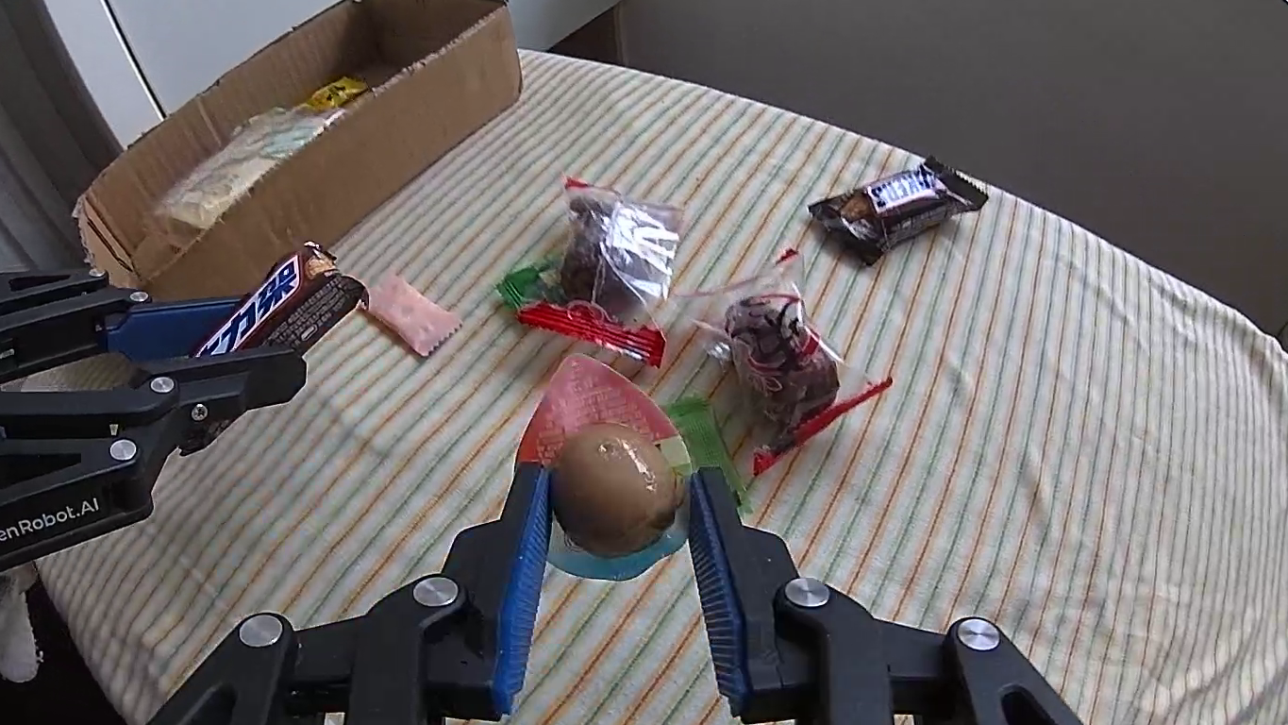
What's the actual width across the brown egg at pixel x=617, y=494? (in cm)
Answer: 2.5 cm.
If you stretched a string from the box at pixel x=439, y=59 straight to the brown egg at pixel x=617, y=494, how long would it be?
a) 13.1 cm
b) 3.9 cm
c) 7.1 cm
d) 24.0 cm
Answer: d)
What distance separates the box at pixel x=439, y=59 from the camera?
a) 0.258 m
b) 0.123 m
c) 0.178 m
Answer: a)
